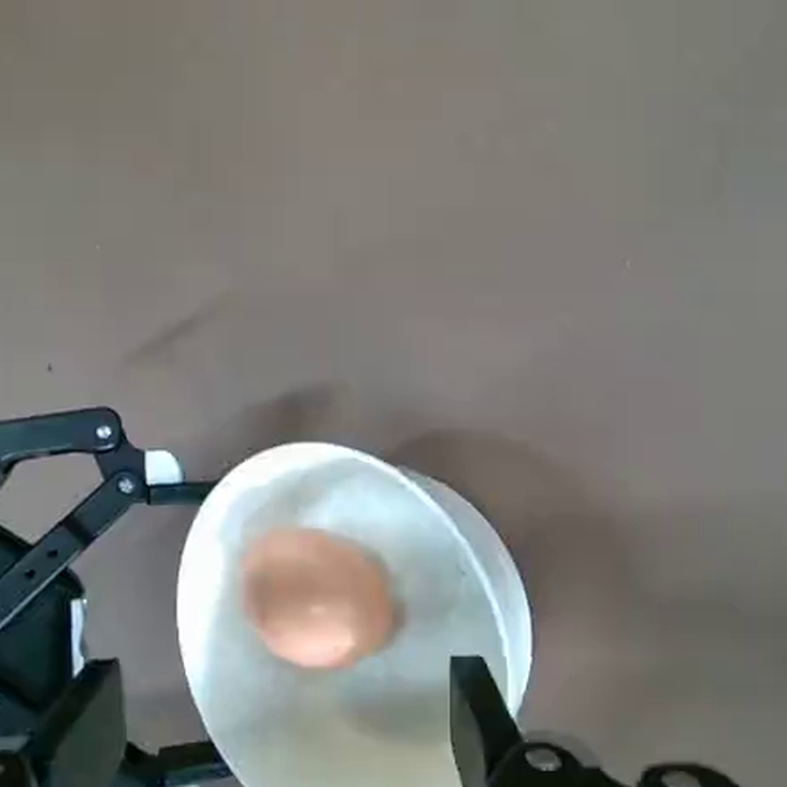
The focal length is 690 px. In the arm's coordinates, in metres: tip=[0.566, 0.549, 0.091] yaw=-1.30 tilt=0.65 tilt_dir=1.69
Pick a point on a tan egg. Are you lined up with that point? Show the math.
Tan egg: pixel (316, 589)
Going straight down, the gripper lands at: (448, 599)
Error right in the picture ≈ -0.031 m
Error up in the picture ≈ 0.003 m
Picture right, in the arm's axes = (cos(yaw), sin(yaw)) = (cos(-1.30), sin(-1.30)) = (0.267, -0.964)
Picture up, in the arm's axes = (-sin(yaw), cos(yaw)) = (0.964, 0.267)
Move = error right × picture right + error up × picture up = -0.031 × (0.267, -0.964) + 0.003 × (0.964, 0.267) = (-0.005, 0.031) m
New position = tip + move = (0.566, 0.549) + (-0.005, 0.031) = (0.561, 0.580) m
Length of the move = √((-0.005)² + 0.031²) = 0.031 m
Lined up (within 0.02 m)? 0.031 ≥ 0.02, so no
